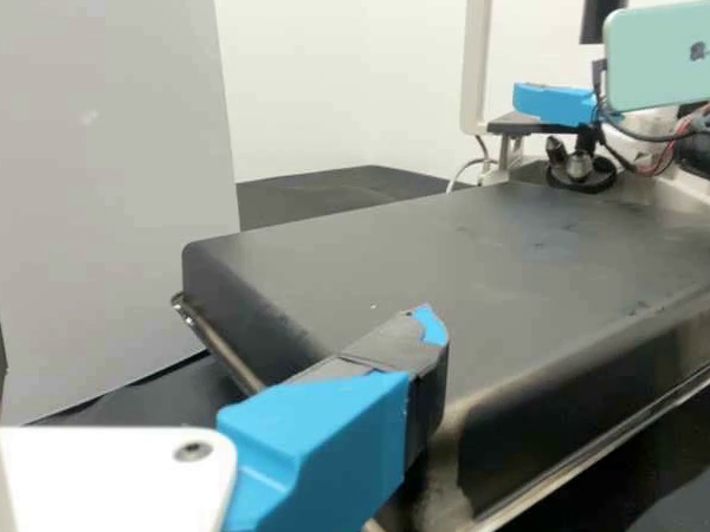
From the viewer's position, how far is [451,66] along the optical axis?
1.20 m

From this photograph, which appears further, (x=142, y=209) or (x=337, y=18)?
(x=337, y=18)

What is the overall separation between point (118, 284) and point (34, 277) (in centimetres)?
5.7

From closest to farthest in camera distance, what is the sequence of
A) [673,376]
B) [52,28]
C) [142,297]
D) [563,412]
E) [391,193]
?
[563,412], [673,376], [52,28], [142,297], [391,193]

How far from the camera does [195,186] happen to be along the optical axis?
0.43 meters

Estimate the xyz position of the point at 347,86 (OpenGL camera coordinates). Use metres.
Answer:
(-0.020, 0.470, -1.390)

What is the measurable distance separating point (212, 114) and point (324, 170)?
1003 mm

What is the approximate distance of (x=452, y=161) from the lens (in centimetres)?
126.4

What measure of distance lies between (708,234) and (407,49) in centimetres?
104.6

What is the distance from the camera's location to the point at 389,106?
1368 millimetres

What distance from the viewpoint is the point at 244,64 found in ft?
4.02

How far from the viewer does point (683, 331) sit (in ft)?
0.86

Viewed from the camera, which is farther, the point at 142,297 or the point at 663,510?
the point at 142,297

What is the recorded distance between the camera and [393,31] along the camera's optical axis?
4.266ft

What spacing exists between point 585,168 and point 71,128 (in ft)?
1.65

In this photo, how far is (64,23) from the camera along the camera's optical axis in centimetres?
34.4

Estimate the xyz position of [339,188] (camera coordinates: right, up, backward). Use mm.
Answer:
(-36, 175, -1189)

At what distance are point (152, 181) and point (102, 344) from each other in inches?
5.28

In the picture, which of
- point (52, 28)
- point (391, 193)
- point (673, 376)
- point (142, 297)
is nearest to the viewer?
point (673, 376)

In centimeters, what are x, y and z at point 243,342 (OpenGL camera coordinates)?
(-6.4, -4.4, -30.2)

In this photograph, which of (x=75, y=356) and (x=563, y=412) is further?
(x=75, y=356)

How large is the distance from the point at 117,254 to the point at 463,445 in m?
0.33

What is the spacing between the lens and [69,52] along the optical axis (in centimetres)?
35.0
